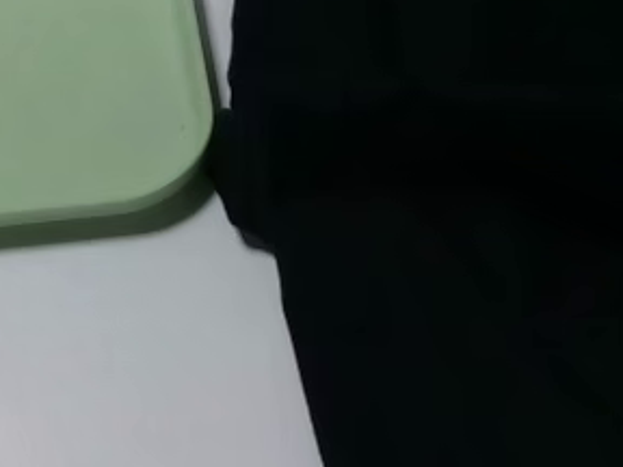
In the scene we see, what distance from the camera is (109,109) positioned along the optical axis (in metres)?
0.428

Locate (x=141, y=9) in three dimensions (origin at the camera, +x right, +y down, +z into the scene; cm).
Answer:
(-5.8, -7.7, 45.0)

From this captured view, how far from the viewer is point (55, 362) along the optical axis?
38.6 centimetres

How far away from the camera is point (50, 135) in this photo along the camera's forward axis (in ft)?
1.380

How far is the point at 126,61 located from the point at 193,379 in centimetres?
11.6

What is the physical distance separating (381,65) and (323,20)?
0.027 meters

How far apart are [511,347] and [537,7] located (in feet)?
0.444

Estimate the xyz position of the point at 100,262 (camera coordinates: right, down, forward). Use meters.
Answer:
(-0.066, 0.009, 0.405)

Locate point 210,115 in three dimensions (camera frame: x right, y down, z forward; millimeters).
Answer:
(-33, -38, 426)

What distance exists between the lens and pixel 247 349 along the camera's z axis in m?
0.395

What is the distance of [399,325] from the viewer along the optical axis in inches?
15.52

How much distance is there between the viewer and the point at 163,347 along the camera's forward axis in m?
0.392

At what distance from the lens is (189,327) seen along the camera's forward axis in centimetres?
39.7

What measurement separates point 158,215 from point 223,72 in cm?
6.2

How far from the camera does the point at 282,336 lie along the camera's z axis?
39.9 centimetres

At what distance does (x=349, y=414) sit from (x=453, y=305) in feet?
0.153

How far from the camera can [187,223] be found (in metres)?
0.415

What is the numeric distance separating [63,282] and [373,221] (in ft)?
0.319
